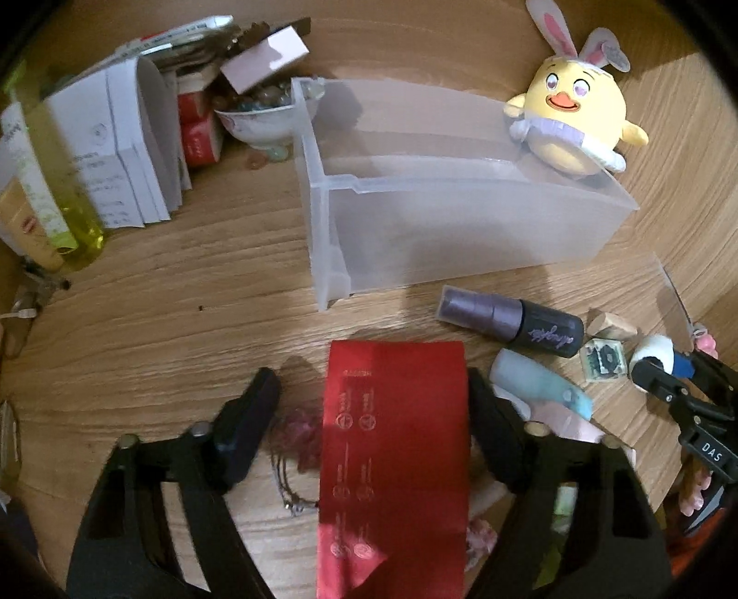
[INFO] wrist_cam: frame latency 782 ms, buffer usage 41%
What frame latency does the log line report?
782 ms
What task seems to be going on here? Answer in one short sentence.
The gripper seems to be picking up items from the table, perhaps to put them in the bin.
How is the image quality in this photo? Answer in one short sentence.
The photo is somewhat soft and grainy, with dark corners and shadows on the table.
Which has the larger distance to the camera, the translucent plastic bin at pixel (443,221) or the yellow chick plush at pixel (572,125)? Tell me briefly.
Looks like the yellow chick plush.
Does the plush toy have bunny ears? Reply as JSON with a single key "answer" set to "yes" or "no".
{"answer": "yes"}
